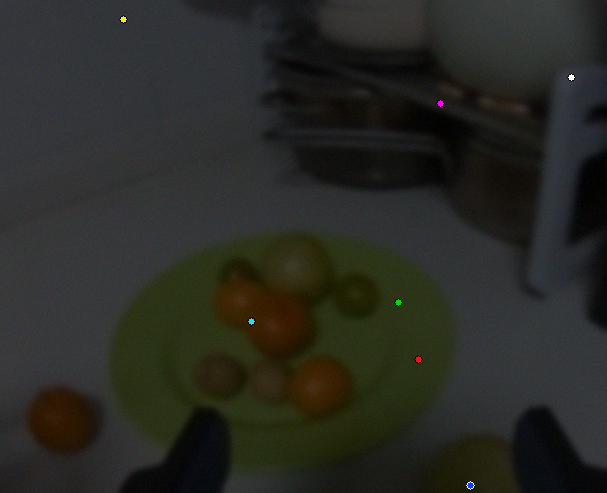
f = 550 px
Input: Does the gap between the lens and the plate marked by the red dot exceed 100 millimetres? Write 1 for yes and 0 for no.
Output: 1
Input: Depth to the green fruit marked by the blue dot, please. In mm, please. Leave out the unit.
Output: 215
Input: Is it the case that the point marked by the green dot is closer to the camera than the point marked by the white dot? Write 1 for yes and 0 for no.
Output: 0
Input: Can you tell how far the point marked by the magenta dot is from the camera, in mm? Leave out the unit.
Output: 378
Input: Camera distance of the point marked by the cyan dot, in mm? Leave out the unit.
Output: 333
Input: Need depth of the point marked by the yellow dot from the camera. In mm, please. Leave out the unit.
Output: 522
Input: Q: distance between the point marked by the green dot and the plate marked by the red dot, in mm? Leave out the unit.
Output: 59
